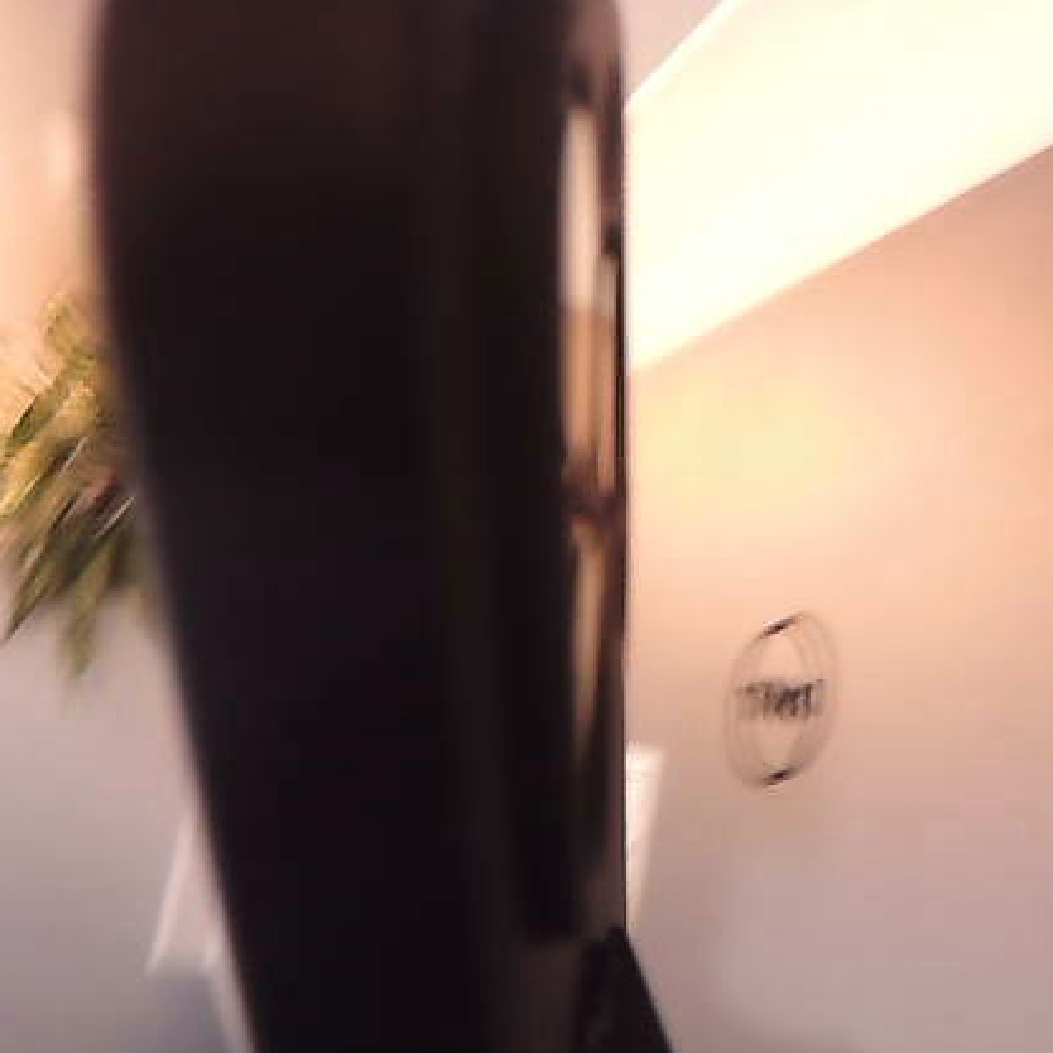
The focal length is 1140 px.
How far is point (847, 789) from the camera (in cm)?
24.7
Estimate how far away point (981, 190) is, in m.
0.25
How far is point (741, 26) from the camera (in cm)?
45.0
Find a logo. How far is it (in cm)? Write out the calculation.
Location: (779, 713)
Edges: (781, 619), (781, 781)
Size in pixels = 781 - 619 = 162 px
Physical size: about 3.9 cm
Distance = focal length * physical size / size in pixels = 1140 * 3.9 / 162 = 27.4 cm
